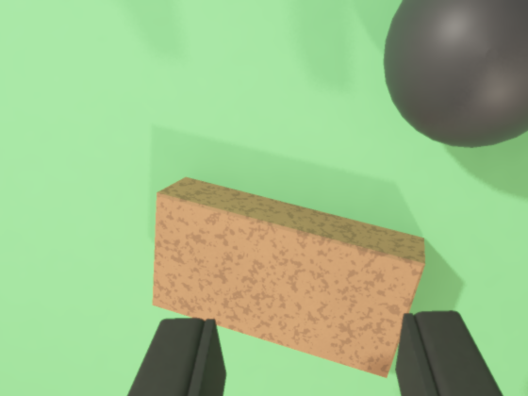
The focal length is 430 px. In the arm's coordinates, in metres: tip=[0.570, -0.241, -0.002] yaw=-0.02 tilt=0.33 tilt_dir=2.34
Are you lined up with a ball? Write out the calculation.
Ball: at (482, 65)
Going straight down, the gripper lands at: (342, 252)
Offset right in the image: about 0.030 m
Offset up in the image: about 0.052 m
Image right, in the arm's axes = (cos(yaw), sin(yaw)) = (cos(-0.02), sin(-0.02)) = (1.000, -0.020)
Image up, in the arm's axes = (-sin(yaw), cos(yaw)) = (0.020, 1.000)
Move = offset right * image right + offset up * image up = 0.030 * (1.000, -0.020) + 0.052 * (0.020, 1.000) = (0.031, 0.051) m
Target = tip + move = (0.570, -0.241) + (0.031, 0.051) = (0.601, -0.190) m
Distance to move = sqrt(0.031^2 + 0.051^2) = 0.060 m
Lined up (within 0.02 m)? 0.060 >= 0.02, so no
